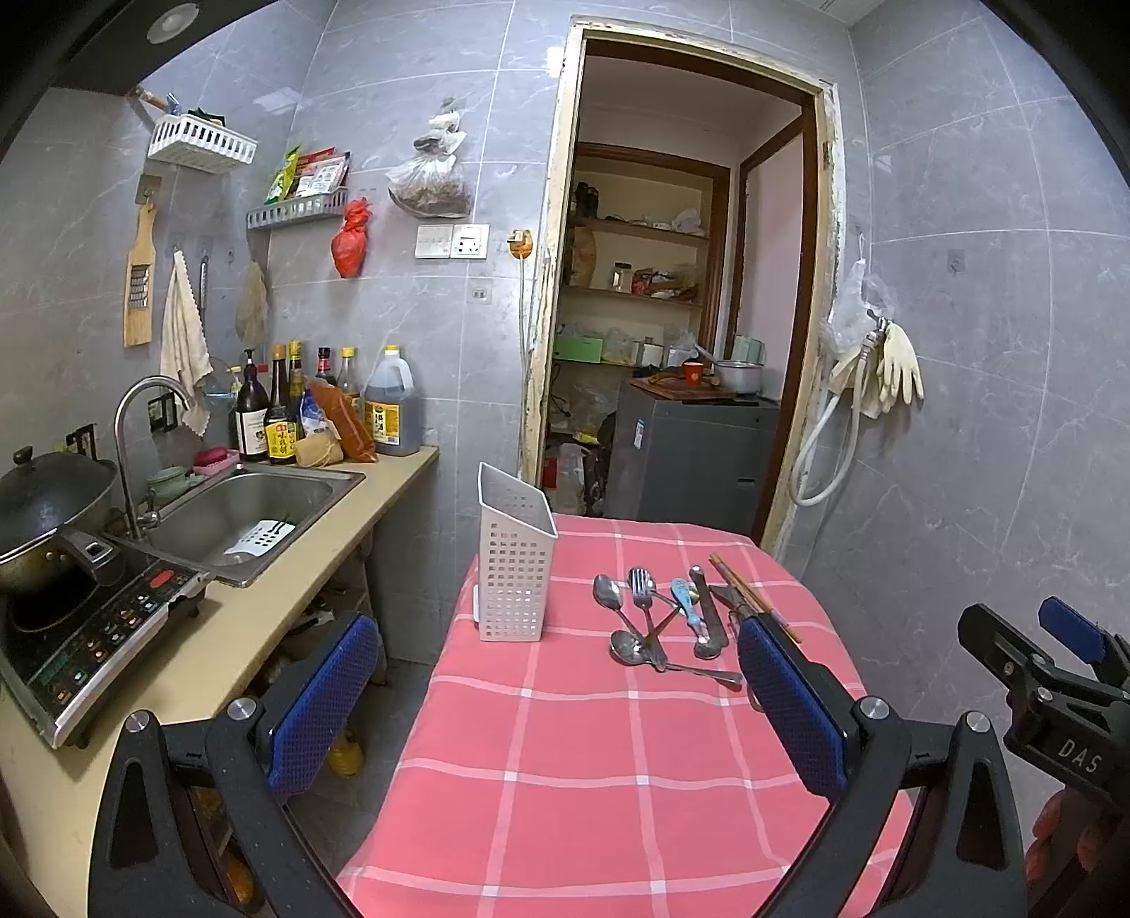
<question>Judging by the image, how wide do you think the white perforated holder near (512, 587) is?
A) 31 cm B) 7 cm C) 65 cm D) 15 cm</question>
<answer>B)</answer>
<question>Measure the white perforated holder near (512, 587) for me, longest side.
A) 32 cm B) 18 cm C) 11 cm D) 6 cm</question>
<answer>B)</answer>
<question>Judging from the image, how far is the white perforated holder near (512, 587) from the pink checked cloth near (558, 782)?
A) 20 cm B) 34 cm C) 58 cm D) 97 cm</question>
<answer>A)</answer>
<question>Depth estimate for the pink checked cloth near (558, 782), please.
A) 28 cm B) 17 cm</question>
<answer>A)</answer>
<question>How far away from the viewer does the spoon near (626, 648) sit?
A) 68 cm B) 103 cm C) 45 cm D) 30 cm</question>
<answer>C)</answer>
